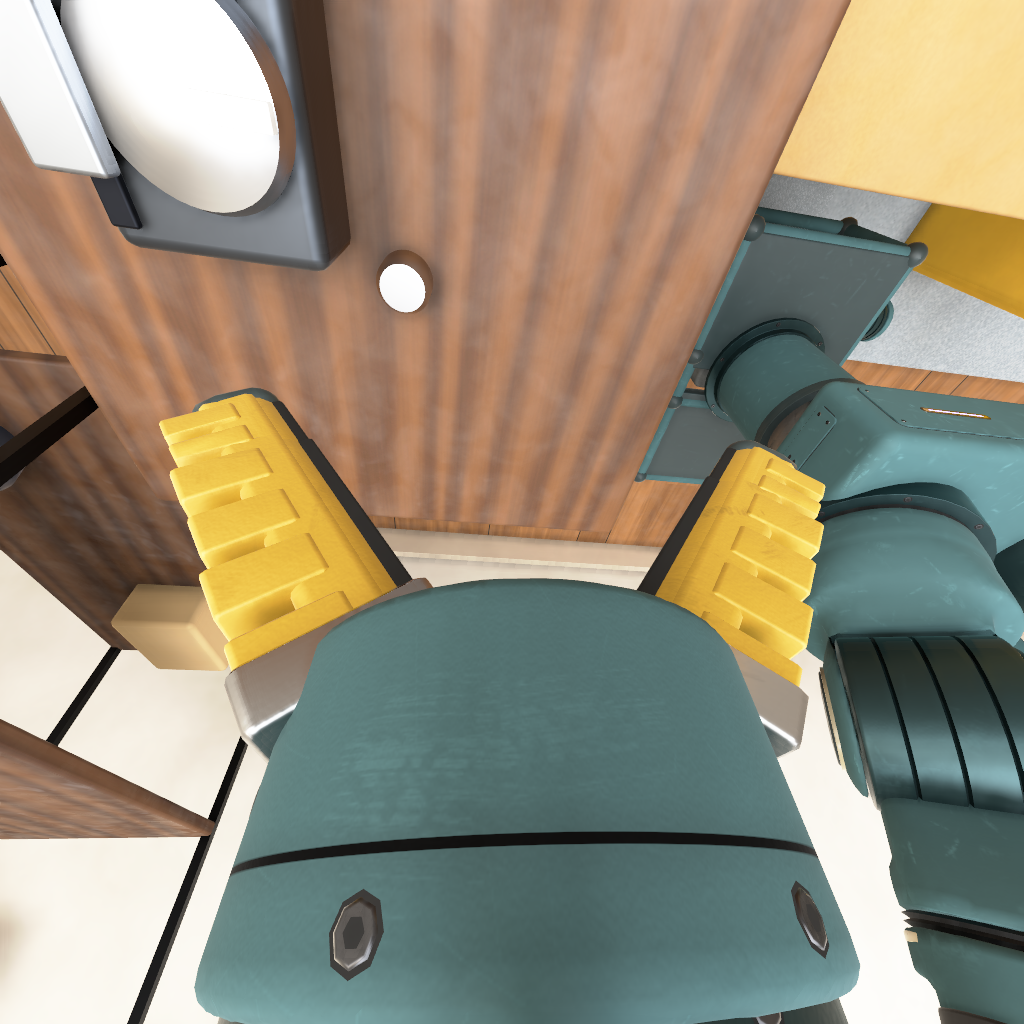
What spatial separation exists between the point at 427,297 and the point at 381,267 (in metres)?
0.040

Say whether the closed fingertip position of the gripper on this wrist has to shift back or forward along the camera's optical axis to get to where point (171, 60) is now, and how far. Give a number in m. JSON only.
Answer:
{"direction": "forward", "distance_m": 0.074}

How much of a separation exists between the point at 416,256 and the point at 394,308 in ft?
0.143

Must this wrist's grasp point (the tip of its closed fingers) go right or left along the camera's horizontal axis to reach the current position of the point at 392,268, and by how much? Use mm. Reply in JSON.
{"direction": "left", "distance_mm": 93}

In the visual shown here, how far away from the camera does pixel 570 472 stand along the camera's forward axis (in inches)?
20.14

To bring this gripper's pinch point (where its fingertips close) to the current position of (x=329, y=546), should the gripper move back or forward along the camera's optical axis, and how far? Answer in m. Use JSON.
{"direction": "back", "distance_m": 0.049}

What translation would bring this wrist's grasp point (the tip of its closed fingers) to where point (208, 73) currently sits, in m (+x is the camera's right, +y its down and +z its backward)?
(-0.142, -0.191, -0.078)

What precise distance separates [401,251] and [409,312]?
0.145 ft

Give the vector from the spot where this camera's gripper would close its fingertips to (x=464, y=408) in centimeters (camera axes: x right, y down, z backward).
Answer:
(-5.0, -9.6, -32.7)

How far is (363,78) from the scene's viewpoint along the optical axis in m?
0.270

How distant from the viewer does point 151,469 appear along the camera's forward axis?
49.1cm

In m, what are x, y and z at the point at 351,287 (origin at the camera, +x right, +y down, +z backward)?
(-0.137, -0.192, -0.358)

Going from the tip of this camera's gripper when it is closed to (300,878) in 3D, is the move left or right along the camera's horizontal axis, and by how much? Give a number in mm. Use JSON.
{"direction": "left", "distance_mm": 16}

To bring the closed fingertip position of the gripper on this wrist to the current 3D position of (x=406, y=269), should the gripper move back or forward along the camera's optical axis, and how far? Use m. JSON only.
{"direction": "forward", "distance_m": 0.210}

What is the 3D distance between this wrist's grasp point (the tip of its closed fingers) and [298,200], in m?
0.257

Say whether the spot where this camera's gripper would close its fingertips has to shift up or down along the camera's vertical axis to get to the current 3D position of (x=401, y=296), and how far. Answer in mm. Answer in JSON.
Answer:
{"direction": "up", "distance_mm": 162}

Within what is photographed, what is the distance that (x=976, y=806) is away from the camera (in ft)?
0.794

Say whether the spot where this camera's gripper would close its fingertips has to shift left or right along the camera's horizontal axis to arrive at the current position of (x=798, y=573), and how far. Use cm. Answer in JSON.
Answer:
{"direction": "right", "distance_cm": 5.3}

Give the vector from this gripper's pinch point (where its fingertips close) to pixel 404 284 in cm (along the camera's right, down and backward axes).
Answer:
(-8.6, -16.8, -21.8)

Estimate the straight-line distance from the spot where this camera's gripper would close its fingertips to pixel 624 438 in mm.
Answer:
389
